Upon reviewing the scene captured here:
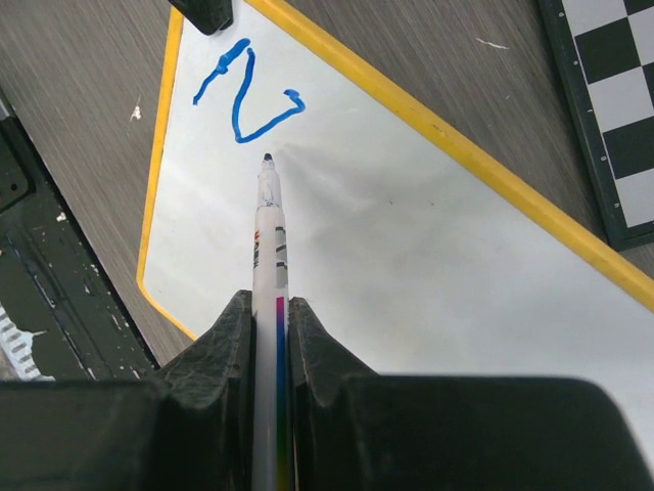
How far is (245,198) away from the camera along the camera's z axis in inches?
7.86

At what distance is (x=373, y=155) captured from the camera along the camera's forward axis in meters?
0.138

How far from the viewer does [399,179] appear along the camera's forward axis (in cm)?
13.8

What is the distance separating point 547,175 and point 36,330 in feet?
1.524

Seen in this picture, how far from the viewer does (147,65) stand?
36.4 cm

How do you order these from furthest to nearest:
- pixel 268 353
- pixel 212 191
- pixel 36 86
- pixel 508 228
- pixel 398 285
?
pixel 36 86 → pixel 212 191 → pixel 398 285 → pixel 508 228 → pixel 268 353

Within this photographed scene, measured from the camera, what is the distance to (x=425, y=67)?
14.07 inches

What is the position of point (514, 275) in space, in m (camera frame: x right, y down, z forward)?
(0.054, 0.009, 0.135)

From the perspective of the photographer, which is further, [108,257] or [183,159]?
[108,257]

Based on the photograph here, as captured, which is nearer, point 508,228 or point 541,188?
point 508,228

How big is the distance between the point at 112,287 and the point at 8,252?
105mm

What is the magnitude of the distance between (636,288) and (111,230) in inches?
14.81

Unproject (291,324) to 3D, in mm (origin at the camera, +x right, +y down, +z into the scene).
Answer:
(-9, 21, 116)

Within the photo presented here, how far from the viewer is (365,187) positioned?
0.147 metres

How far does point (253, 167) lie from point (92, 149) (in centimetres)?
26.0

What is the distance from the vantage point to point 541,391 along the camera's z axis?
3.6 centimetres

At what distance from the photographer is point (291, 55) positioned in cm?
15.2

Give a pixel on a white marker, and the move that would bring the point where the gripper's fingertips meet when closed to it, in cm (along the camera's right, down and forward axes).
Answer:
[269, 225], offset (0.2, -2.6, -1.9)
